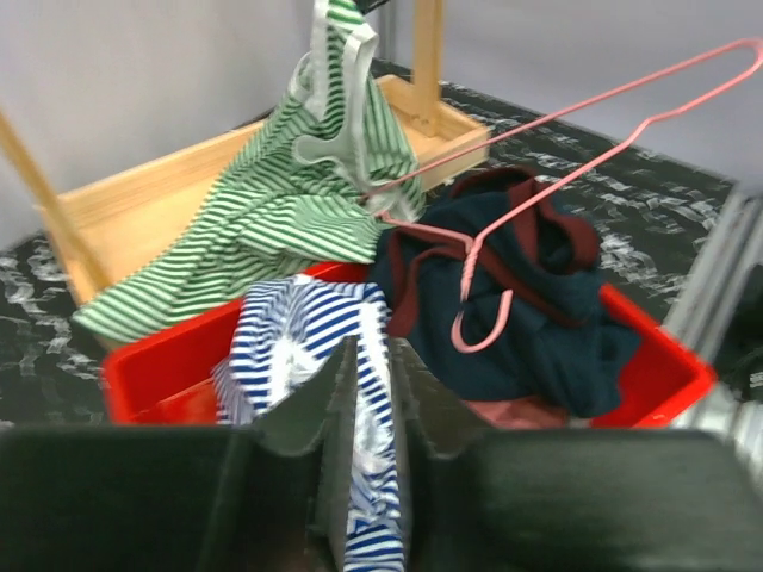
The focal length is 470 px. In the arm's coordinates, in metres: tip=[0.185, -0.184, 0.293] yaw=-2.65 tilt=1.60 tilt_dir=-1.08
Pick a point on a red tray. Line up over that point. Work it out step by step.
Red tray: pixel (157, 375)
Spot straight below the gripper: (384, 539)
Offset right in the image: about -0.210 m
Offset up in the image: about 0.137 m
Image right, in the arm's axes = (cos(yaw), sin(yaw)) = (cos(-2.65), sin(-2.65)) = (-0.882, -0.472)
Image up, in the arm's axes = (-sin(yaw), cos(yaw)) = (0.472, -0.882)
Move = offset right * image right + offset up * image up = -0.210 * (-0.882, -0.472) + 0.137 * (0.472, -0.882) = (0.250, -0.022) m
Target = tip + move = (0.185, -0.184) + (0.250, -0.022) = (0.435, -0.206) m
Distance to move = sqrt(0.250^2 + (-0.022)^2) = 0.251 m
Lined up to begin with (within 0.02 m)? 0.251 >= 0.02, so no
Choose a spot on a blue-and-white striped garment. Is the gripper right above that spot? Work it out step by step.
Blue-and-white striped garment: pixel (295, 318)
Spot straight below the gripper: (384, 539)
Offset right in the image: about -0.073 m
Offset up in the image: about 0.146 m
Image right, in the arm's axes = (cos(yaw), sin(yaw)) = (cos(-2.65), sin(-2.65)) = (-0.882, -0.472)
Image up, in the arm's axes = (-sin(yaw), cos(yaw)) = (0.472, -0.882)
Move = offset right * image right + offset up * image up = -0.073 * (-0.882, -0.472) + 0.146 * (0.472, -0.882) = (0.133, -0.094) m
Target = tip + move = (0.185, -0.184) + (0.133, -0.094) = (0.318, -0.278) m
Distance to move = sqrt(0.133^2 + (-0.094)^2) = 0.163 m
Lined up (within 0.02 m)? 0.163 >= 0.02, so no
